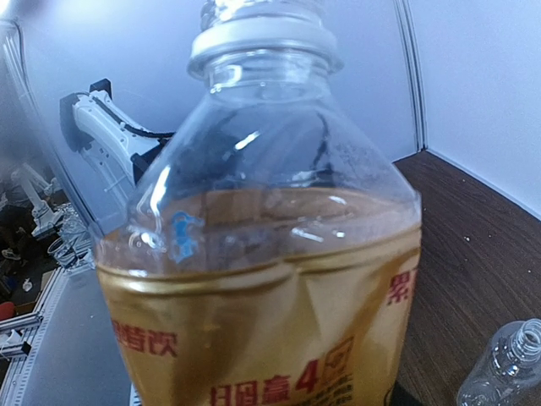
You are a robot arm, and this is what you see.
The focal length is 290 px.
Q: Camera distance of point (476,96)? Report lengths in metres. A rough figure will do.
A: About 0.52 m from the camera.
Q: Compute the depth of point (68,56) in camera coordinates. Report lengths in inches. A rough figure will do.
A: Approximately 20 in.
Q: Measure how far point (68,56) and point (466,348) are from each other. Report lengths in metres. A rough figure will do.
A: About 0.95 m, straight-line.
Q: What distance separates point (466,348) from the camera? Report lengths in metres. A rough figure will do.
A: The depth is 0.29 m.
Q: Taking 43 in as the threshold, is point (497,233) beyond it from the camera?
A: no
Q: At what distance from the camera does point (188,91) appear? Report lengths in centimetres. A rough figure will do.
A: Maybe 62 cm.
